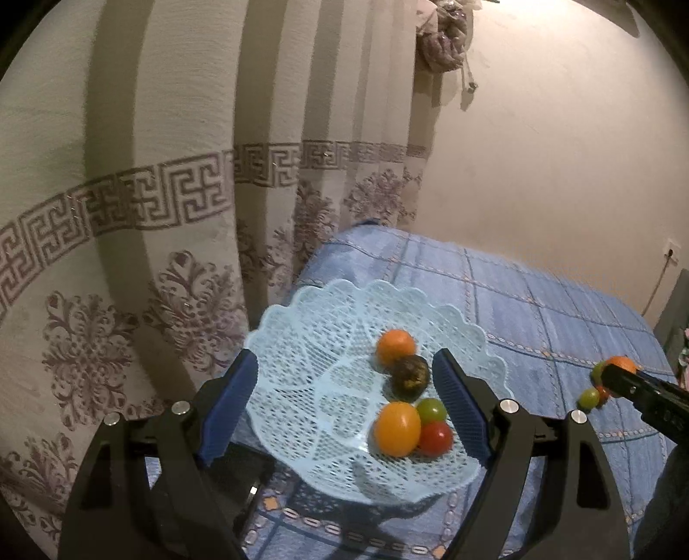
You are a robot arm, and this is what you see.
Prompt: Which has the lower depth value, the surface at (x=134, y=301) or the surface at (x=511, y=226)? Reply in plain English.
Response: It's the surface at (x=134, y=301).

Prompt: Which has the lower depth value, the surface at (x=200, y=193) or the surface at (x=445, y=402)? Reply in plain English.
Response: It's the surface at (x=445, y=402).

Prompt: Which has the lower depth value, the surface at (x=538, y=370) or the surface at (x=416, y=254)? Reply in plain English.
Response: It's the surface at (x=538, y=370).

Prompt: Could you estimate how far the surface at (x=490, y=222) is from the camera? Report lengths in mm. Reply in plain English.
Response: Looks like 1022 mm.

